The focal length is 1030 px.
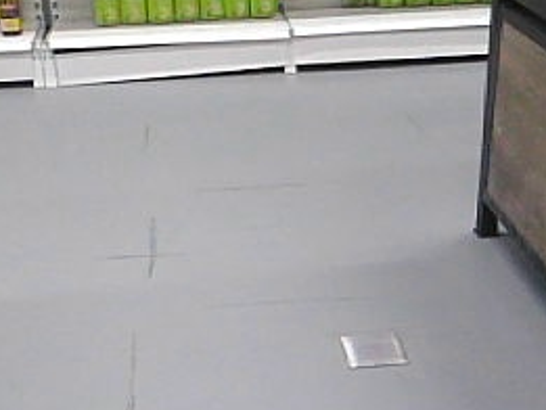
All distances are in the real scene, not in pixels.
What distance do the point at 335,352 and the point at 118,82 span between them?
220.1 centimetres

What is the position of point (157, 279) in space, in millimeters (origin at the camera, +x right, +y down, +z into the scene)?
(-266, 172, 2390)

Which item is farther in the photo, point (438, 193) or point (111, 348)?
point (438, 193)

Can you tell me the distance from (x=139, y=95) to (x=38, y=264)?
144.9 centimetres

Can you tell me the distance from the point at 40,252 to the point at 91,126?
1016 millimetres

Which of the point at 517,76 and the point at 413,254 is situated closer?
the point at 517,76

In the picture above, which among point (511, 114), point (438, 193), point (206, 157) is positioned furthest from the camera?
point (206, 157)

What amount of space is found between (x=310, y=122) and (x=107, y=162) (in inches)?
28.02

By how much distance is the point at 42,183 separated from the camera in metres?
3.014

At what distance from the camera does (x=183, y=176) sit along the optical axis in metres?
3.029

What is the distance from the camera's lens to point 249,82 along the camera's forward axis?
392.2 cm

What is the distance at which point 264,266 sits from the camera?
244.0 centimetres

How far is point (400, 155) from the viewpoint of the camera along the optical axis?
3.118 m

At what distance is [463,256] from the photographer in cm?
244.6

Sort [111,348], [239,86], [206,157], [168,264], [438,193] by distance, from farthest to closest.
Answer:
[239,86]
[206,157]
[438,193]
[168,264]
[111,348]

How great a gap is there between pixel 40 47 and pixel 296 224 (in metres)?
1.685

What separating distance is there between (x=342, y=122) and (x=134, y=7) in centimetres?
109.2

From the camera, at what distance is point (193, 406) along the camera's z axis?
6.181 feet

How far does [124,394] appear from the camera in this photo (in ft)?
6.361

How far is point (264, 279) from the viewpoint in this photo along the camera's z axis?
237.0 centimetres

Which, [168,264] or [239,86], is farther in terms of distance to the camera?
[239,86]

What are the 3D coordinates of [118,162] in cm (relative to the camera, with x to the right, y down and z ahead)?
(-47.0, -12.9, 316.3)

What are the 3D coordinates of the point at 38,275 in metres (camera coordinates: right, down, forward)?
(-0.549, 0.166, 2.436)
